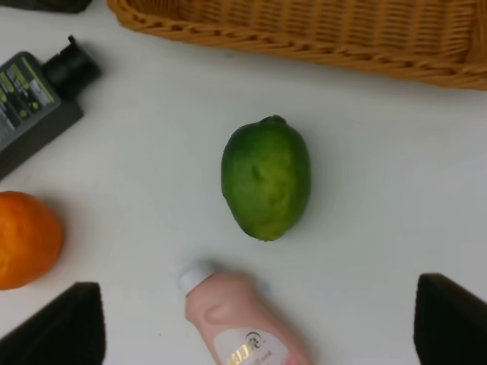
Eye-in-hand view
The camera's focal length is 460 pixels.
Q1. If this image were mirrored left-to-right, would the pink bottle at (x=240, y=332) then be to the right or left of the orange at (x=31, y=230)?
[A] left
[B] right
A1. [A] left

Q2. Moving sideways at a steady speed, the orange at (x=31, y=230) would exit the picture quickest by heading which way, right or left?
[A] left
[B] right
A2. [A] left

